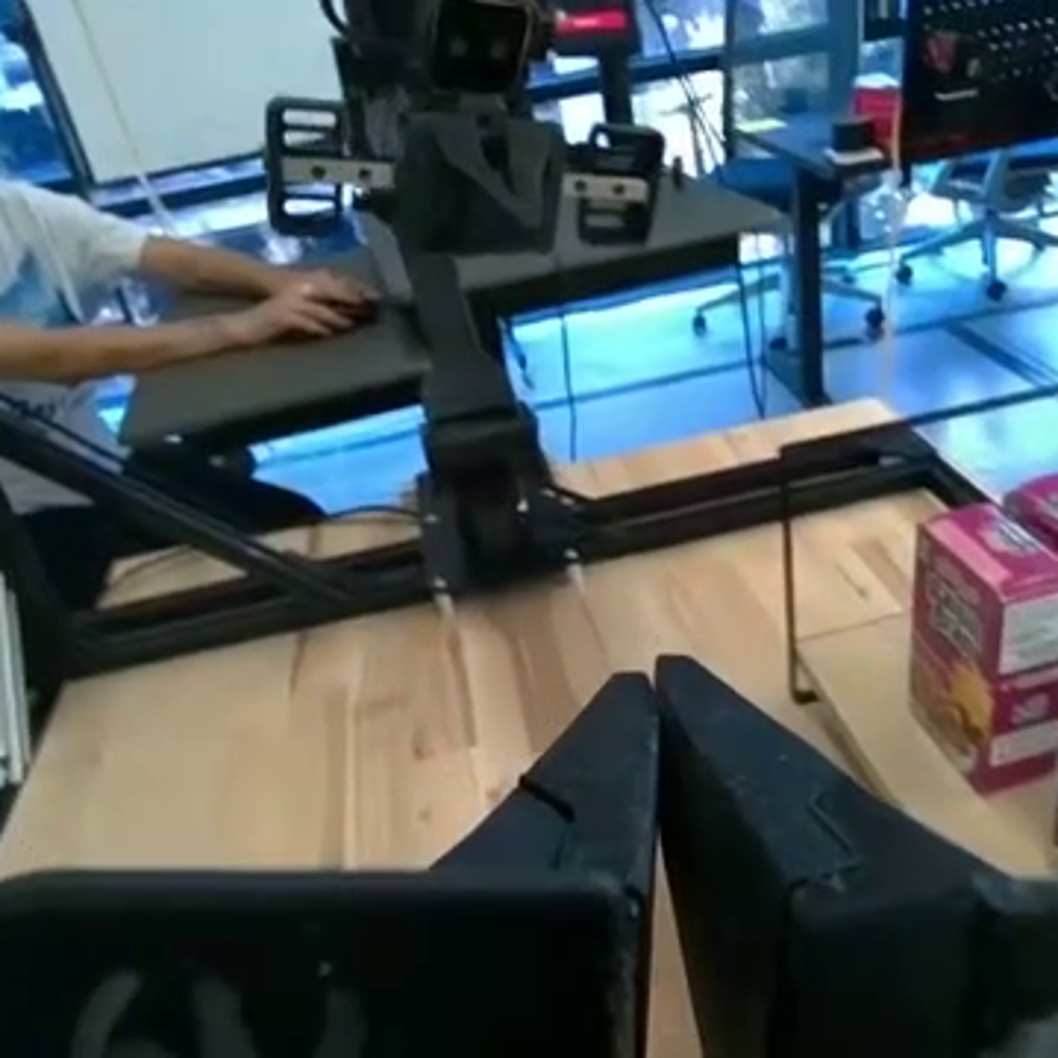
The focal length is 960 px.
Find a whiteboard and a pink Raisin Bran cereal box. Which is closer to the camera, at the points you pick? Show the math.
Whiteboard: pixel (204, 57), depth ≈ 271.4 cm
Pink Raisin Bran cereal box: pixel (1000, 589), depth ≈ 41.7 cm
Compare the depths: 41.7 < 271.4
Answer: pink Raisin Bran cereal box
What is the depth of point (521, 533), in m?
0.772
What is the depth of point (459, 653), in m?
0.714
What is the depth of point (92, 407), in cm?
122.3
